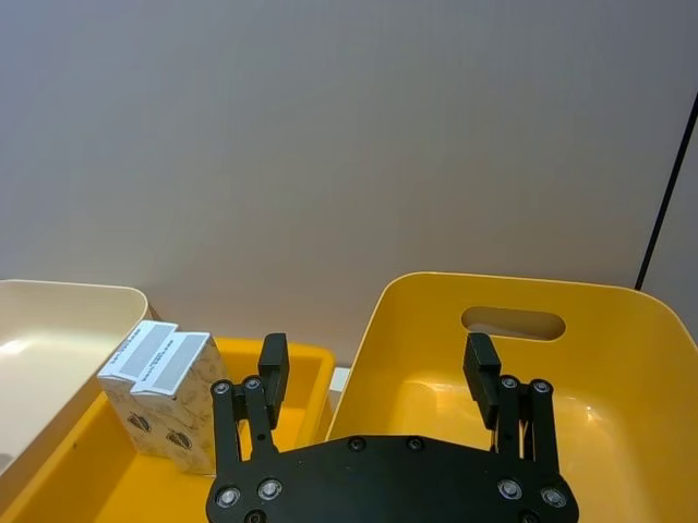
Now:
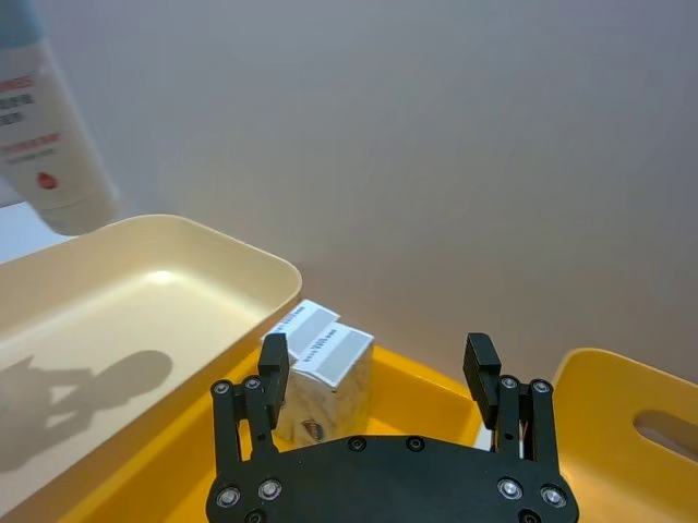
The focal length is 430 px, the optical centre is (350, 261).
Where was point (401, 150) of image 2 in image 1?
[180, 150]
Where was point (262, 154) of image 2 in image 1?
[57, 191]
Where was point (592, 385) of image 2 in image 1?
[420, 304]
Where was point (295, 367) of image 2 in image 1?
[133, 390]
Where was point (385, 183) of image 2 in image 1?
[180, 185]
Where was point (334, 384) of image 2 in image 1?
[171, 392]
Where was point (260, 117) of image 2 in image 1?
[36, 155]
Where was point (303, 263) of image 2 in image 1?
[146, 283]
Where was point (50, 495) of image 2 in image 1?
out of view
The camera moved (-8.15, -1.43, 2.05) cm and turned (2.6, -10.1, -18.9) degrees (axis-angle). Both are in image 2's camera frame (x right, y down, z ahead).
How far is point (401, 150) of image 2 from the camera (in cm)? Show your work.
Same point in image 1: (180, 150)
Lens distortion: small
Corrected for the turn = (180, 150) rotated by (-2.6, 10.1, 18.9) degrees = (302, 140)
Parallax in x = 302 - 401 = -99 px
Pixels from centre = 302 - 350 = -48 px
Depth = (focal length · move right - pixels from centre · move ahead) / parallax = (430 · (-8.15) - (-48) · 2.05) / (-99) = (-3504.5 - (-98.4)) / (-99) = -3406.1 / (-99) = 34.4 cm
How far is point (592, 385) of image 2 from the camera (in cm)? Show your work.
Same point in image 1: (420, 304)
Lens distortion: small
Corrected for the turn = (420, 304) rotated by (-2.6, 10.1, 18.9) degrees = (478, 360)
Parallax in x = 478 - 592 = -114 px
Pixels from centre = 478 - 350 = 128 px
Depth = (focal length · move right - pixels from centre · move ahead) / parallax = (430 · (-8.15) - 128 · 2.05) / (-114) = (-3504.5 - 262.4) / (-114) = -3766.9 / (-114) = 33.0 cm
